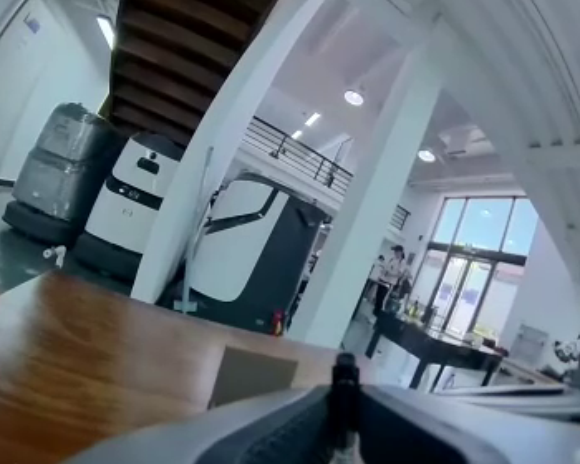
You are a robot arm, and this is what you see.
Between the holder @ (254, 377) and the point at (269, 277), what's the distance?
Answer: 1.25 meters.
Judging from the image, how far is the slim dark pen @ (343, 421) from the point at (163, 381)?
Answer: 0.37 meters.
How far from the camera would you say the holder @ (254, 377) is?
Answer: 0.22 meters.
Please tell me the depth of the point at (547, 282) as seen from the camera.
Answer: 3.42 meters.
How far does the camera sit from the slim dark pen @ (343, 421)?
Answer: 0.09 meters.
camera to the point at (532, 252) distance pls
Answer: 3.91 meters.
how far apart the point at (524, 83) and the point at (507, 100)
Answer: 0.24 meters.
